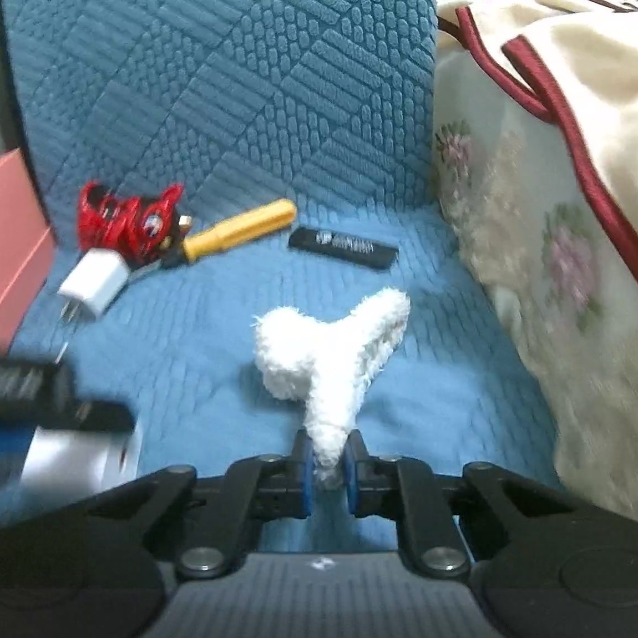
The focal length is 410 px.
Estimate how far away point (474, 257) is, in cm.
26.9
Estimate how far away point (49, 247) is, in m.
0.314
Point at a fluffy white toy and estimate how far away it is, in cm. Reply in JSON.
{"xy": [329, 358], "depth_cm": 15.3}
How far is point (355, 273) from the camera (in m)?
0.283
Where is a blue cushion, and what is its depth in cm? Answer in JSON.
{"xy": [218, 342], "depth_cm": 24.4}
